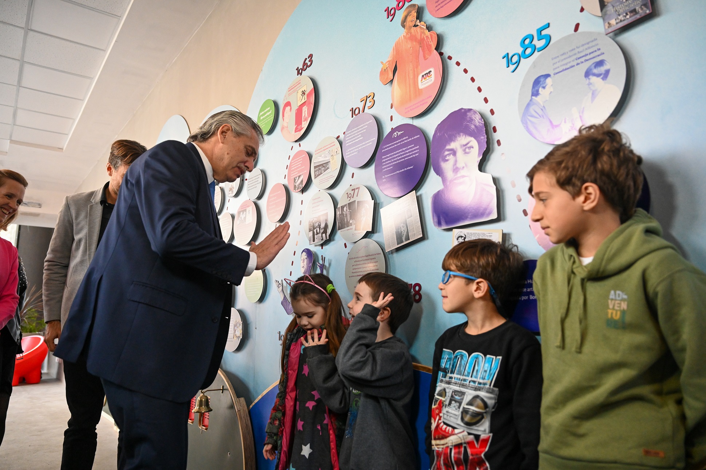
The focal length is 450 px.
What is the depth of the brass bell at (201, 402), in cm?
211.3
